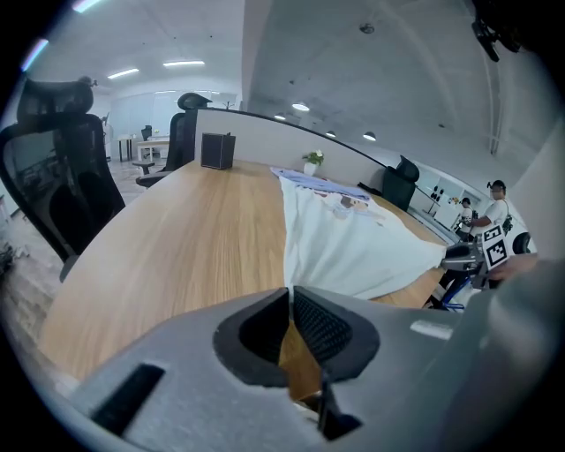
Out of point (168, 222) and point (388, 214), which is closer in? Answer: point (168, 222)
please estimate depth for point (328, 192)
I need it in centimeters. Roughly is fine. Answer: 47 centimeters
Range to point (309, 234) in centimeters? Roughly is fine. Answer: 21 centimeters
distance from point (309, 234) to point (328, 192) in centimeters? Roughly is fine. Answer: 31 centimeters
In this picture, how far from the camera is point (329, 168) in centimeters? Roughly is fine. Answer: 83 centimeters
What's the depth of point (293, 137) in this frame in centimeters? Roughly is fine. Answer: 66 centimeters
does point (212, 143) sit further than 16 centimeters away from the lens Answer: yes
